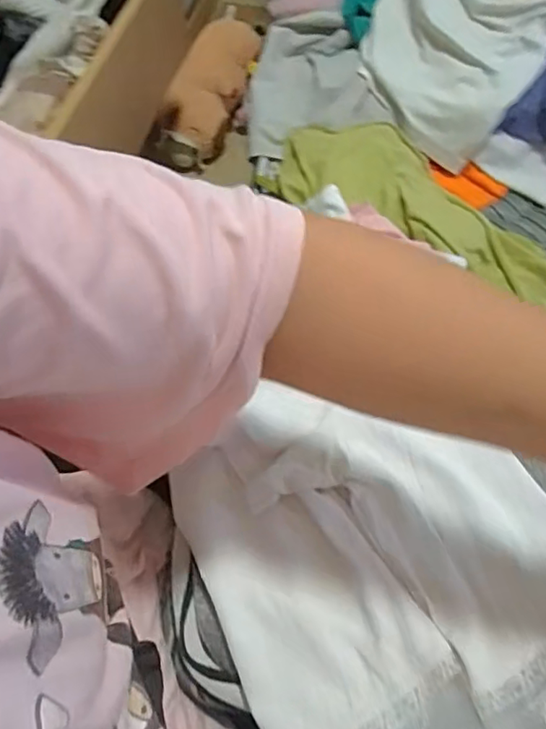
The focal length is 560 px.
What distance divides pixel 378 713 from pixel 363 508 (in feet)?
0.408

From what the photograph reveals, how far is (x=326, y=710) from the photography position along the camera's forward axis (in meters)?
0.361

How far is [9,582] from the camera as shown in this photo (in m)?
0.221

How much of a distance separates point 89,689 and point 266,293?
17.9 centimetres

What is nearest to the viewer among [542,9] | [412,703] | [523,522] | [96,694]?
[96,694]

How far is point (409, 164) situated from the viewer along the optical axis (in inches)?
23.08

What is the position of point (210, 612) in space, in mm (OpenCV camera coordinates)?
(-41, 169, 404)

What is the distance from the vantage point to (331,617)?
1.273 ft

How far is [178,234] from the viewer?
0.229 m

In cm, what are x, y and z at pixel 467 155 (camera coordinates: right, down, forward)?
(21.9, -23.5, 60.0)

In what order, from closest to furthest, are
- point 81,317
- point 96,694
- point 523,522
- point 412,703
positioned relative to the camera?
1. point 81,317
2. point 96,694
3. point 412,703
4. point 523,522

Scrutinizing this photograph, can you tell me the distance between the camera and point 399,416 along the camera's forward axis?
294 millimetres

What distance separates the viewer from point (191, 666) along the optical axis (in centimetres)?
39.6

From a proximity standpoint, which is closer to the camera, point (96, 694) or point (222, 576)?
point (96, 694)

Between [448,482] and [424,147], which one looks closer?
[448,482]

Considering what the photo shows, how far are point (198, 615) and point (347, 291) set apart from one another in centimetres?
26.4

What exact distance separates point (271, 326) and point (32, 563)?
137 mm

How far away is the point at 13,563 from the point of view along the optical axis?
0.741ft

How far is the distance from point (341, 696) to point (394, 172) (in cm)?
46.9

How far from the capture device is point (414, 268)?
0.833 feet

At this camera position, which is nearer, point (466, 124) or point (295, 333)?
point (295, 333)

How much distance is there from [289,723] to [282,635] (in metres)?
0.049

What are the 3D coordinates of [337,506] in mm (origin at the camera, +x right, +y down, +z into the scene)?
(49, 104, 420)
